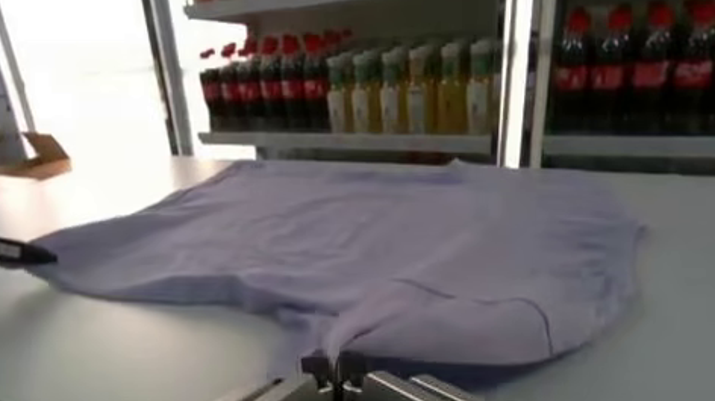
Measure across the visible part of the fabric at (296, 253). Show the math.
Actual size ≈ 54.6 cm
Opposite edges: (43, 238), (631, 274)
Size in pixels = √((631 - 43)² + (274 - 238)²) = 589 px
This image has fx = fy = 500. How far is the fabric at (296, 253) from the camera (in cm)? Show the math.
Distance from the camera = focal length × actual size / size in pixels = 500 × 54.6 / 589 = 46.3 cm
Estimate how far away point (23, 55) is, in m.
2.837
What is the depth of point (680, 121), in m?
0.986
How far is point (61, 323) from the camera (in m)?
0.416
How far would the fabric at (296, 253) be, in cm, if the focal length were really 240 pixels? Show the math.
Distance from the camera = focal length × actual size / size in pixels = 240 × 54.6 / 589 = 22.2 cm
